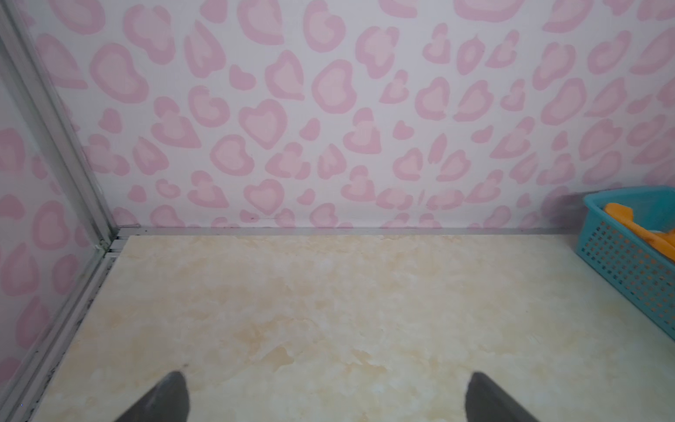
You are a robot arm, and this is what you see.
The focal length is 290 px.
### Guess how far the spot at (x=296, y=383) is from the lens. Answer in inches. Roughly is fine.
approximately 14in

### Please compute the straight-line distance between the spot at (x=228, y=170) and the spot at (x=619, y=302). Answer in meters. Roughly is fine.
approximately 0.71m

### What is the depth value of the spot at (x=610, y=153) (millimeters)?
approximately 587mm

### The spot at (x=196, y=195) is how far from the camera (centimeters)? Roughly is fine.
approximately 52cm

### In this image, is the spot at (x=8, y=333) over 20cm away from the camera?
yep

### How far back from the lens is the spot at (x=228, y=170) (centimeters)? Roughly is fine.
approximately 51cm

